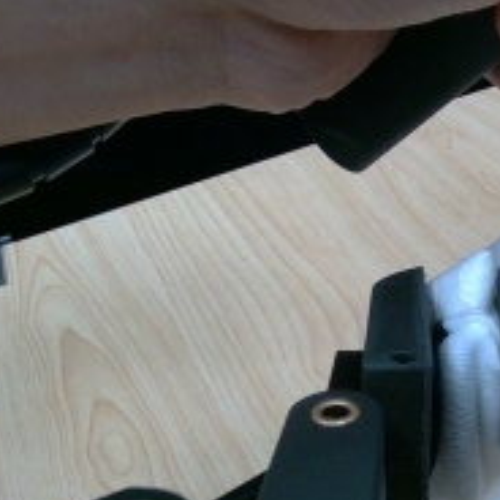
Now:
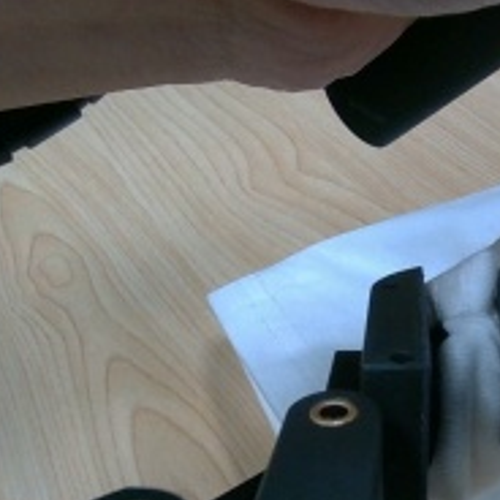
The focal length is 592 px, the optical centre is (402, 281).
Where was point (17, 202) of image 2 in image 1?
[79, 357]
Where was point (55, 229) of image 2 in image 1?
[117, 398]
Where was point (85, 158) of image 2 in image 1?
[148, 309]
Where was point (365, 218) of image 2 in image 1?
hidden
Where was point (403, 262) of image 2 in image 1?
hidden
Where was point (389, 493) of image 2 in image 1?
on the gripper
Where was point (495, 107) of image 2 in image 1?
out of view
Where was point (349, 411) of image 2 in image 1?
on the gripper
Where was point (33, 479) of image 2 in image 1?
out of view
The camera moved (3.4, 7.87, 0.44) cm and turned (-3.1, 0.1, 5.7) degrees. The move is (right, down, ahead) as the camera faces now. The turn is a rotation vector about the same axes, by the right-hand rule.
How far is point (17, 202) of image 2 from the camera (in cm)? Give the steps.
Same point in image 1: (79, 357)
Lens distortion: small
With the camera's turn undone = (79, 357) rotated by (3.1, -0.1, -5.7) degrees = (87, 356)
Disparity in y = 356 - 202 = 154 px
Pixels from centre = 356 - 281 = 75 px
Depth = (focal length * move down - pixels from centre * move ahead) / disparity = (592 * 7.87 - 75 * 0.44) / 154 = (4659.04 - 33) / 154 = 4626.04 / 154 = 30.0 cm
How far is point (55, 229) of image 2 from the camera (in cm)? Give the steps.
Same point in image 1: (117, 398)
Lens distortion: small
With the camera's turn undone = (117, 398) rotated by (3.1, -0.1, -5.7) degrees = (130, 393)
Disparity in y = 393 - 229 = 164 px
Pixels from centre = 393 - 281 = 112 px
Depth = (focal length * move down - pixels from centre * move ahead) / disparity = (592 * 7.87 - 112 * 0.44) / 164 = (4659.04 - 49.28) / 164 = 4609.76 / 164 = 28.1 cm
